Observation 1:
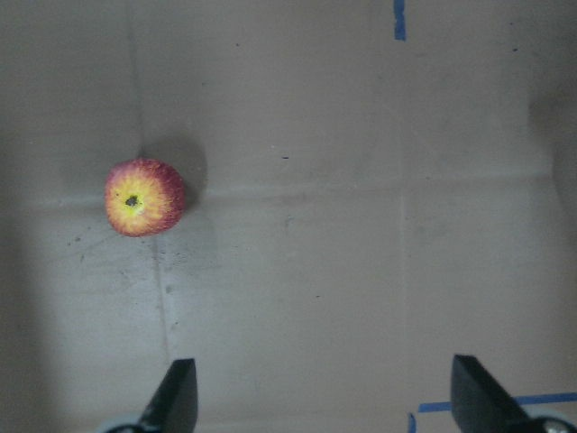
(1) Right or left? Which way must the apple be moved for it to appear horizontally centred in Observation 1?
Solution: Right
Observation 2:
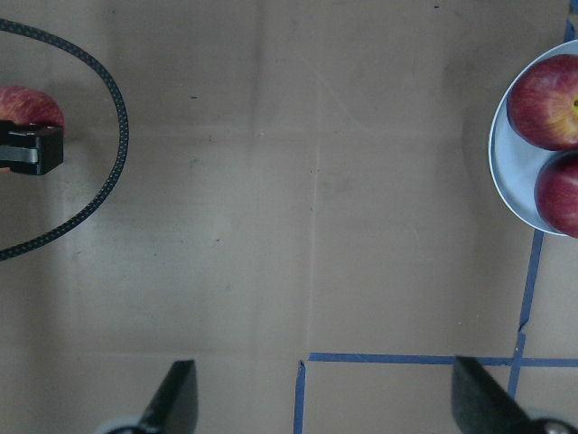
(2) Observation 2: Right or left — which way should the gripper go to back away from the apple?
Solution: Left
